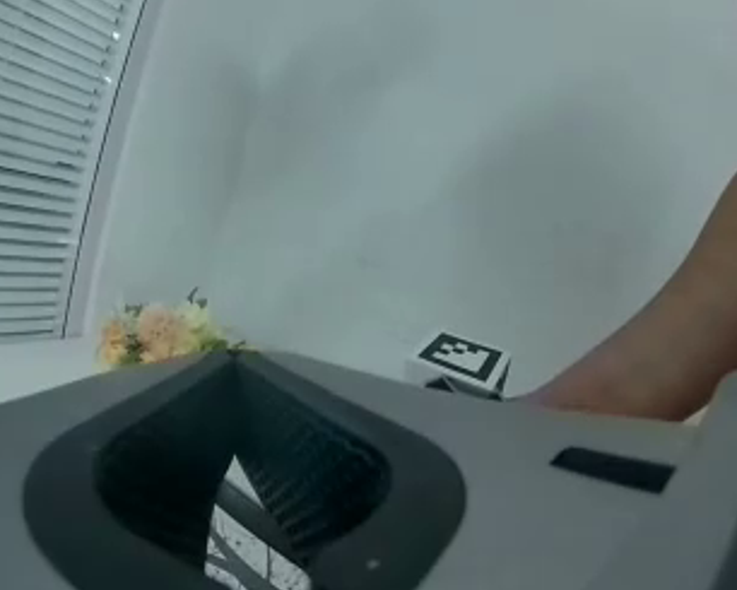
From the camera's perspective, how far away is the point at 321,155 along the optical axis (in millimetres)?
646

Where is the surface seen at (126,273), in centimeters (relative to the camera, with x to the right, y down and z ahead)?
(-40.1, -1.4, 53.3)

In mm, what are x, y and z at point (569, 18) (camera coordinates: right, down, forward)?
(349, -387, 461)

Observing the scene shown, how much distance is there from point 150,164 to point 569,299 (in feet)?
2.263

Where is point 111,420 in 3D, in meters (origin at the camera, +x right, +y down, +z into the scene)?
(-0.046, 0.028, 0.061)

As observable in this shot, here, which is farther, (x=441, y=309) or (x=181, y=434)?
(x=441, y=309)

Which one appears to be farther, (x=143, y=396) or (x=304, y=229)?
(x=304, y=229)

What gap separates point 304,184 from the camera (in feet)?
2.200

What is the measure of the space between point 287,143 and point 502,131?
15.56 inches

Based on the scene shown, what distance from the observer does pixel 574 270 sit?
0.548 meters

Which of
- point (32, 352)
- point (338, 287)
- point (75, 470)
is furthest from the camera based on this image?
point (338, 287)

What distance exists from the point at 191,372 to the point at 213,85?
0.658m

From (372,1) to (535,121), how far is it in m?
0.368

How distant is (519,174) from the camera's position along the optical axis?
54.6 centimetres

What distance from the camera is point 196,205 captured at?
0.639m

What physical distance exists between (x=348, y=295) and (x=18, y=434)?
63.4 cm

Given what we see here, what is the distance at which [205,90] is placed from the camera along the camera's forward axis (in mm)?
544

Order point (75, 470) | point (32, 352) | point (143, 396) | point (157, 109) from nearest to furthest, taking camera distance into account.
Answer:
point (75, 470)
point (143, 396)
point (32, 352)
point (157, 109)

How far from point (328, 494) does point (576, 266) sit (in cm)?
56.5

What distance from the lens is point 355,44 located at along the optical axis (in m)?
0.577

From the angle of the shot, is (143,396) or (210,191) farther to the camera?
(210,191)

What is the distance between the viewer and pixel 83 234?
429 mm

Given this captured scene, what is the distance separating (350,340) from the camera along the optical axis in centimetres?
69.4
